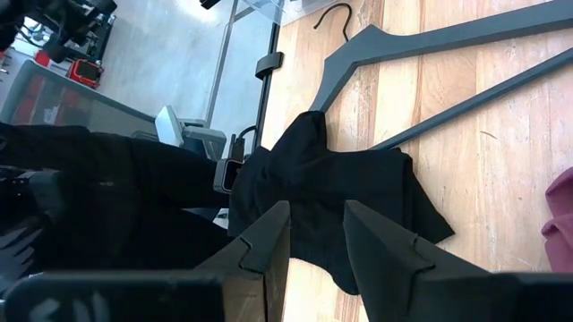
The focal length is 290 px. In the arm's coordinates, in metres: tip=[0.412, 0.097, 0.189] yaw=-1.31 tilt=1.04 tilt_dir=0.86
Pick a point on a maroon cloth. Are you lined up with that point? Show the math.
Maroon cloth: pixel (558, 228)
Spot straight below the gripper: (458, 255)
Gap right in the image ≈ 0.064 m
Gap up in the image ≈ 0.007 m
Image right, in the arm's axes = (cos(yaw), sin(yaw)) = (cos(-1.31), sin(-1.31)) = (0.258, -0.966)
Image up, in the arm's axes = (-sin(yaw), cos(yaw)) = (0.966, 0.258)
Move = gap right × image right + gap up × image up = 0.064 × (0.258, -0.966) + 0.007 × (0.966, 0.258) = (0.023, -0.060) m
Target = tip + move = (0.412, 0.097) + (0.023, -0.060) = (0.435, 0.037) m
Length of the move = √(0.023² + (-0.060)²) = 0.064 m
Lined up (within 0.02 m)? 0.064 ≥ 0.02, so no
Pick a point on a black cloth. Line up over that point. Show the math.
Black cloth: pixel (301, 173)
Spot straight below the gripper: (458, 255)
Gap right in the image ≈ -0.119 m
Gap up in the image ≈ 0.089 m
Image right, in the arm's axes = (cos(yaw), sin(yaw)) = (cos(-1.31), sin(-1.31)) = (0.258, -0.966)
Image up, in the arm's axes = (-sin(yaw), cos(yaw)) = (0.966, 0.258)
Move = gap right × image right + gap up × image up = -0.119 × (0.258, -0.966) + 0.089 × (0.966, 0.258) = (0.055, 0.138) m
Target = tip + move = (0.412, 0.097) + (0.055, 0.138) = (0.467, 0.235) m
Length of the move = √(0.055² + 0.138²) = 0.149 m
Lined up before moving (within 0.02 m)? 0.149 ≥ 0.02, so no
